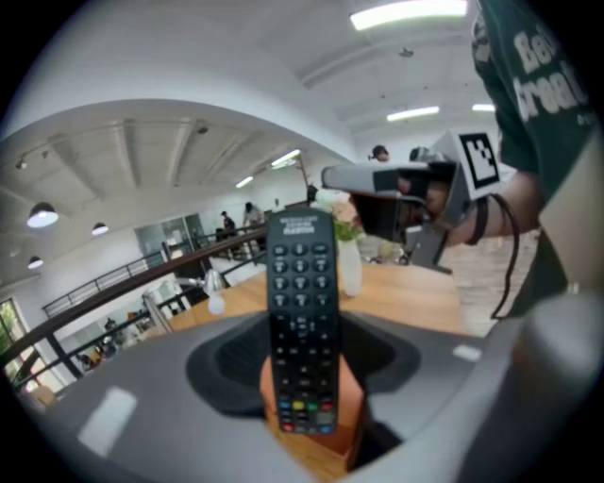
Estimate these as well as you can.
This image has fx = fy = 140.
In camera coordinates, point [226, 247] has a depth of 3 ft.
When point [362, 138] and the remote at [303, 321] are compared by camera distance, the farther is point [362, 138].
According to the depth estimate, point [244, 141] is 11 ft from the camera.
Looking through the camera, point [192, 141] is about 9 ft away.
